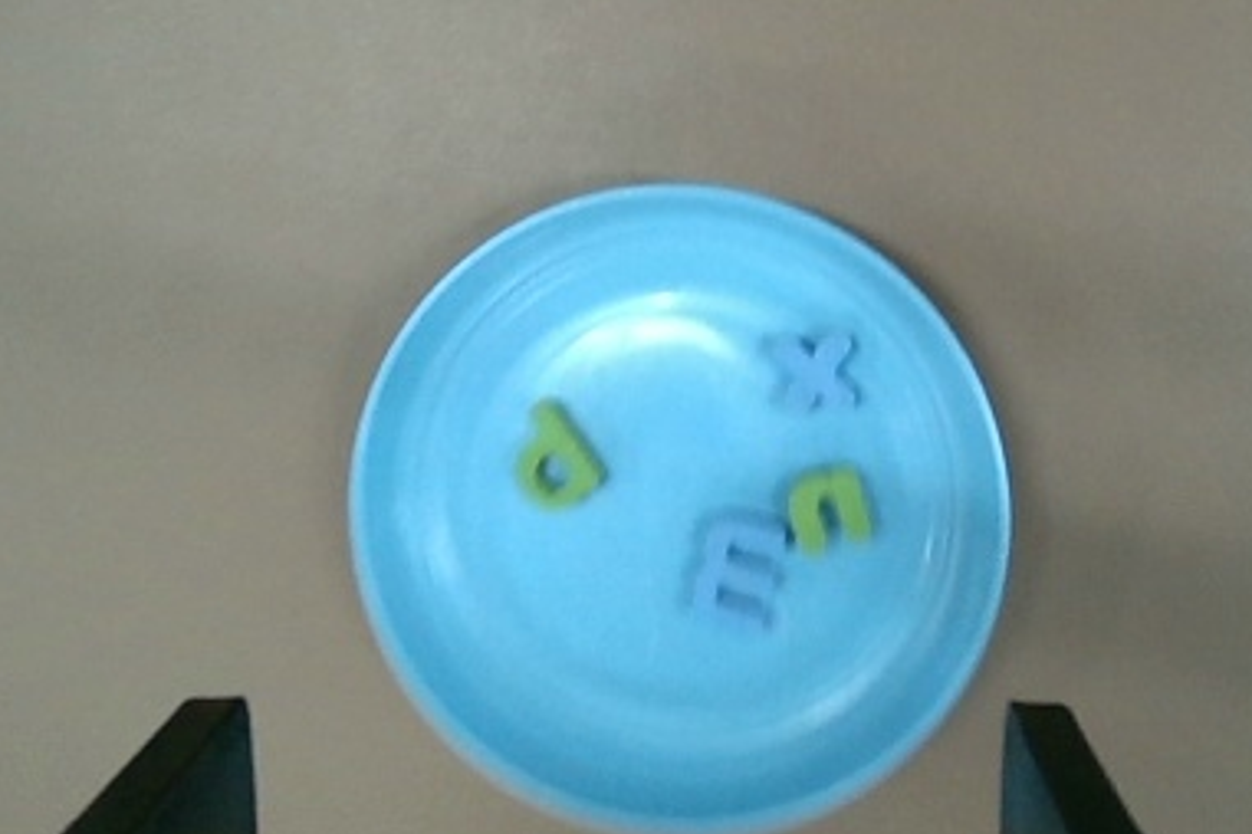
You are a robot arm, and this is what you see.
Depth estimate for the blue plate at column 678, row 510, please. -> 40.4 cm.
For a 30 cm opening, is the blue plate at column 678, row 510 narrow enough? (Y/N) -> Y.
